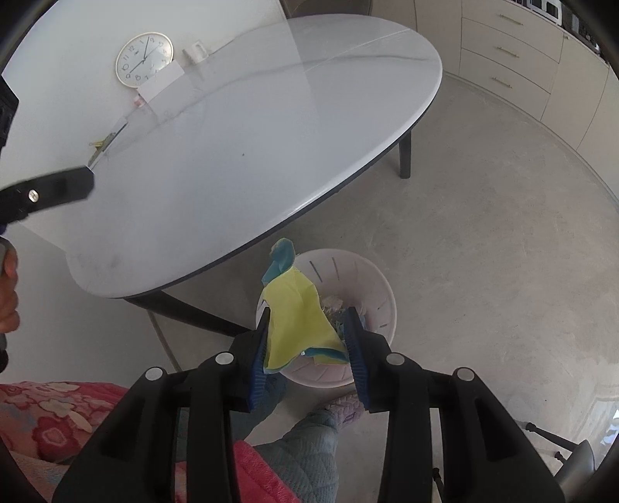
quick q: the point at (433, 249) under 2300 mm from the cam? Yes.
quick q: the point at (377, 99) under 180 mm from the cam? No.
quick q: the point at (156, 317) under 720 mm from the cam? No.
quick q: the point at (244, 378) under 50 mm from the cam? No.
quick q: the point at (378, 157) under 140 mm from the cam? No.
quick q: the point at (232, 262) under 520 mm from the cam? No.
